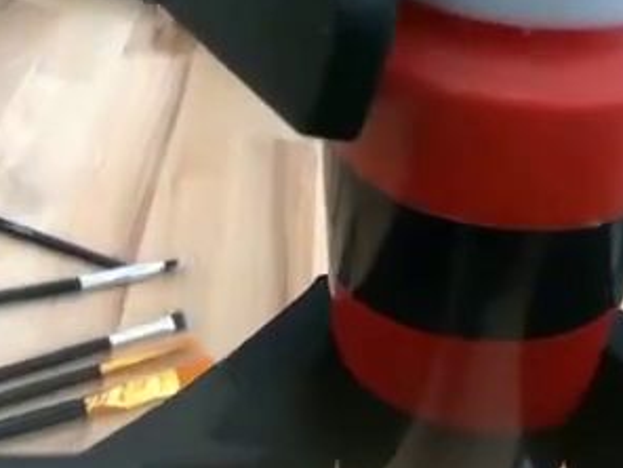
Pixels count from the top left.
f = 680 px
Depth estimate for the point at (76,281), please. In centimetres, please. Approximately 34.0 cm
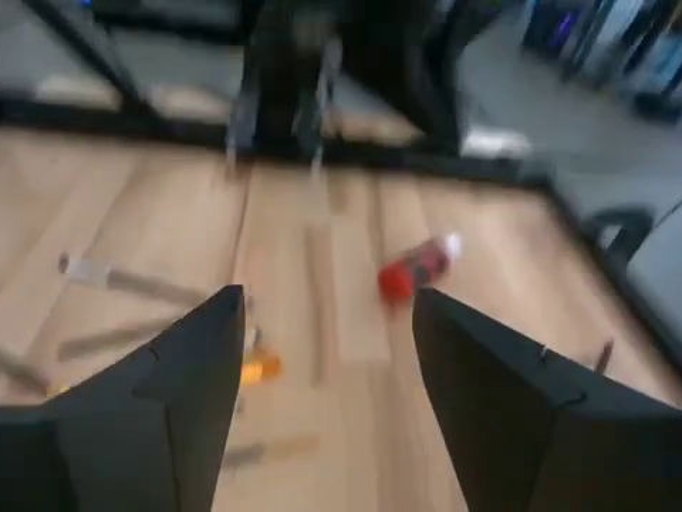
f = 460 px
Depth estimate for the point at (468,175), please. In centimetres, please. Approximately 62.3 cm
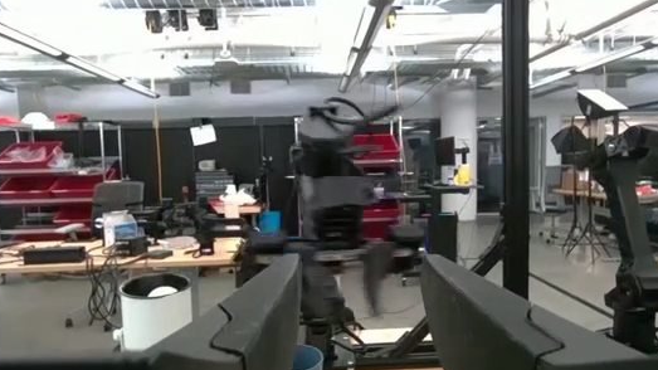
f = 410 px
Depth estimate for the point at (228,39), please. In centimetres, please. Approximately 435.9 cm
